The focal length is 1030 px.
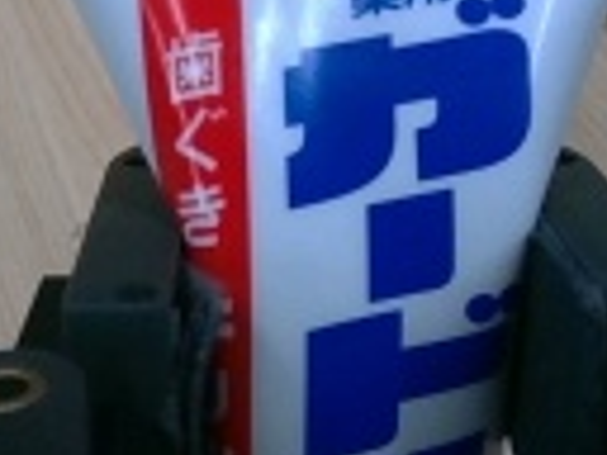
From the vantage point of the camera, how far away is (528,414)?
90 millimetres

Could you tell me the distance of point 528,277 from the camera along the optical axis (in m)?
0.088

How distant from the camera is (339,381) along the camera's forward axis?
0.284ft

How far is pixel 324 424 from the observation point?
8.8 cm

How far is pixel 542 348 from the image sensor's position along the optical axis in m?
0.086

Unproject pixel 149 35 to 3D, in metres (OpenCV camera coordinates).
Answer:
(-0.011, -0.014, 0.074)

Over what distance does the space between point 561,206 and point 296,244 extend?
24 millimetres

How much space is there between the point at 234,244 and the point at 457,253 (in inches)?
0.71

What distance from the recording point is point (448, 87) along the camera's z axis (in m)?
0.077

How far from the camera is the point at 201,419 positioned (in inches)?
3.28

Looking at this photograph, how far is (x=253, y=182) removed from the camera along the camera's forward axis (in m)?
0.078

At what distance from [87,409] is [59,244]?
0.130 metres

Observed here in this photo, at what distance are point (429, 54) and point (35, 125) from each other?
0.463ft

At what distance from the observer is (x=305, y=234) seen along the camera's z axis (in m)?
0.080

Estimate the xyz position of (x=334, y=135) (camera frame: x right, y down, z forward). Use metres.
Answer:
(0.002, -0.007, 0.077)

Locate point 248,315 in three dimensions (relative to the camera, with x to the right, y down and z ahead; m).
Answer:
(-0.004, 0.007, 0.083)
